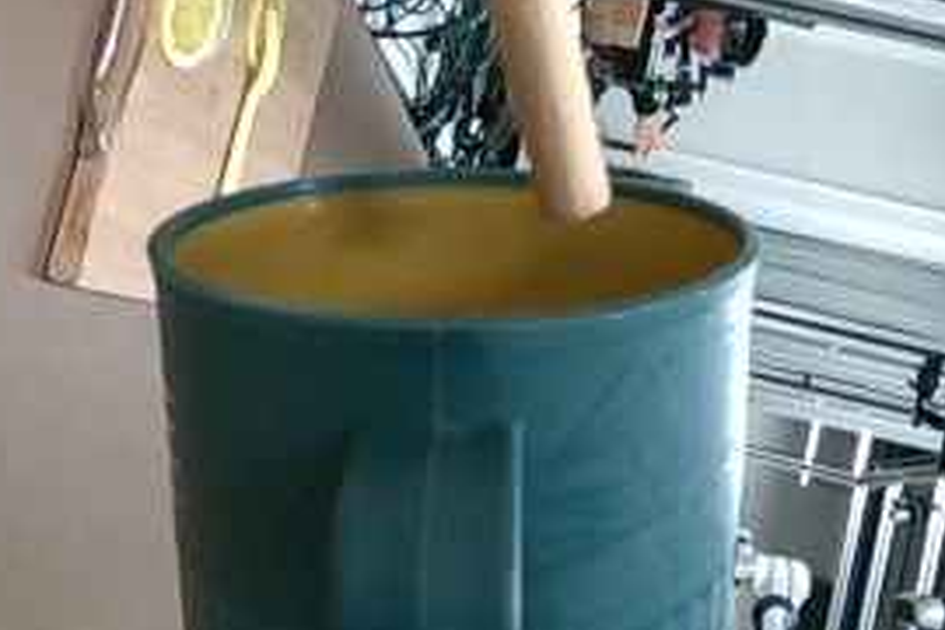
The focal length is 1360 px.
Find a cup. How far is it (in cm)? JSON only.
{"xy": [460, 407], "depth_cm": 14.7}
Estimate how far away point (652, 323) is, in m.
0.15
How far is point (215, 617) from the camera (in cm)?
17.0
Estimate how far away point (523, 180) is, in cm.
21.3
